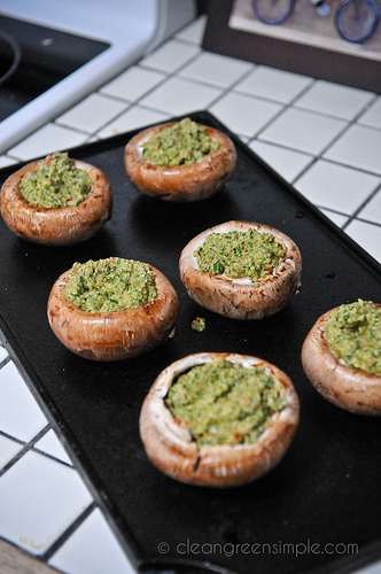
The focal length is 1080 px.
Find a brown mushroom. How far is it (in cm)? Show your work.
Location: (218, 456)
Edge pixels: (140, 432), (294, 433)
Span in the image = √((294 - 140)² + (433 - 432)²) = 154 px
Real span ≈ 5.8 cm
Depth = focal length × real span / span in the image = 1080 × 5.8 / 154 = 40.7 cm
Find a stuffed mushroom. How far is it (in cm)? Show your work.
Location: (218, 419)
Edge pixels: (140, 434), (298, 404)
Span in the image = √((298 - 140)² + (434 - 404)²) = 161 px
Real span ≈ 6.1 cm
Depth = focal length × real span / span in the image = 1080 × 6.1 / 161 = 40.9 cm
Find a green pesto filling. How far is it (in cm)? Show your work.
Location: (225, 402)
Edge pixels: (165, 403), (285, 401)
Span in the image = √((285 - 165)² + (403 - 401)²) = 120 px
Real span ≈ 4.6 cm
Depth = focal length × real span / span in the image = 1080 × 4.6 / 120 = 41.4 cm
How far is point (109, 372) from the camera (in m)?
0.461
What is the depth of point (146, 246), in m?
0.530
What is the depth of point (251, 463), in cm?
40.1
